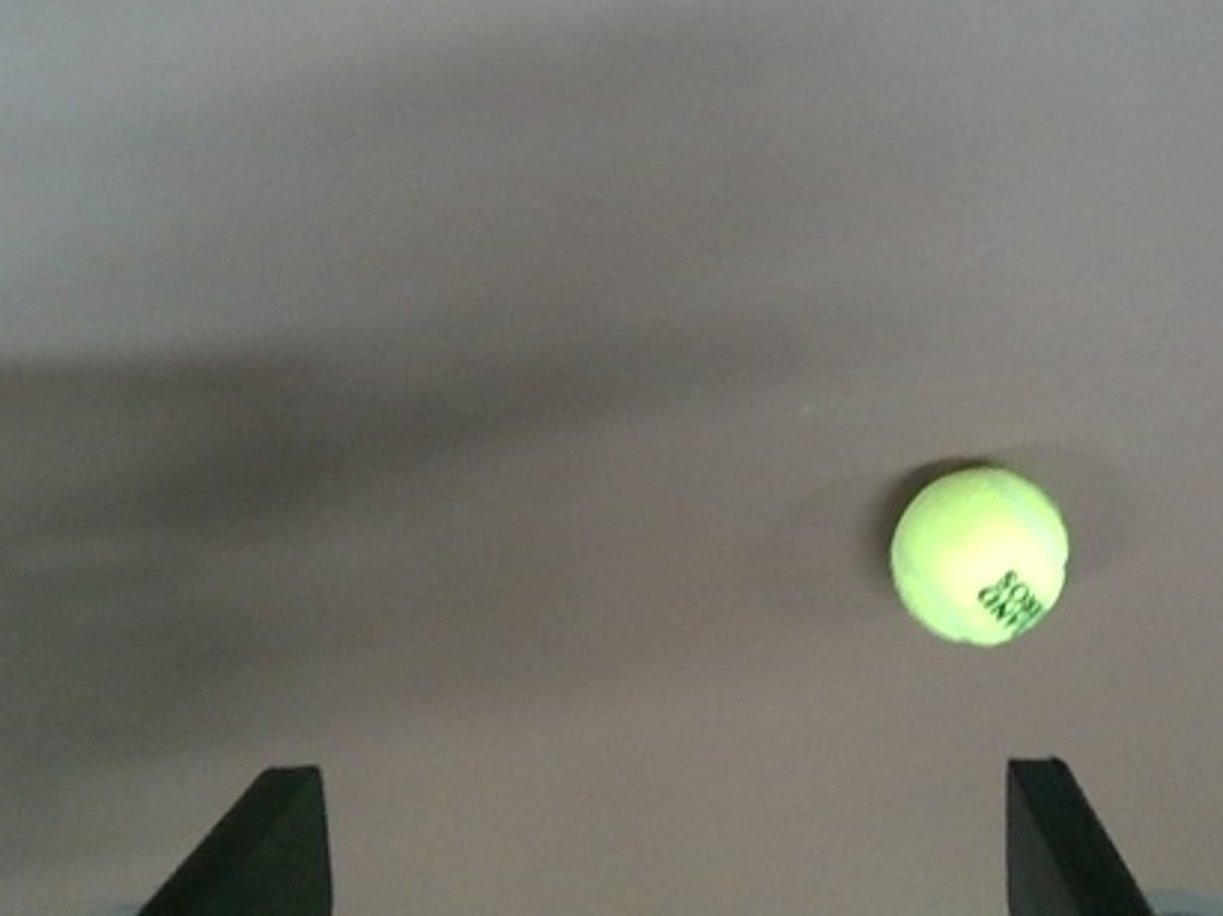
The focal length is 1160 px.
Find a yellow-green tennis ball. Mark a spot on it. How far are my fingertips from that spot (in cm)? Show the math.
Where the fingertips would meet: at (668, 783), depth ≈ 16.4 cm
Yellow-green tennis ball: at (979, 550), depth ≈ 43.5 cm
Ahead = object depth - fingertip depth = 43.5 - 16.4 = 27.1 cm
Right of the fingertips ≈ 10.0 cm
Down from the fingertips ≈ 1.1 cm
Straight-line distance = √(ahead² + right² + down²) = √(27.1² + 10.0² + 1.1²) = 28.9 cm
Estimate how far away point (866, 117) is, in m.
0.43
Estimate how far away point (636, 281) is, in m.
0.45
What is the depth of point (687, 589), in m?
0.50
